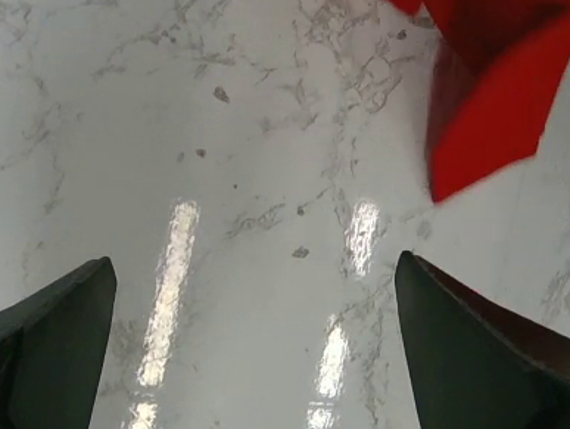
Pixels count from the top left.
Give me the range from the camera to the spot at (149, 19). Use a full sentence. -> From the lens, the spot at (149, 19) is about 28.9 centimeters away.
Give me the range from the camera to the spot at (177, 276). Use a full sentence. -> From the lens, the spot at (177, 276) is about 31.4 centimeters away.
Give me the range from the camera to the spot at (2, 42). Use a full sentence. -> From the lens, the spot at (2, 42) is about 26.0 centimeters away.
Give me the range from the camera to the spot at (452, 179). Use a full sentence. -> From the lens, the spot at (452, 179) is about 38.5 centimeters away.
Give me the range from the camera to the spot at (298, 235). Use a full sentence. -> From the lens, the spot at (298, 235) is about 34.5 centimeters away.
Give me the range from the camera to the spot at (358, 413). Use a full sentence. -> From the lens, the spot at (358, 413) is about 38.4 centimeters away.
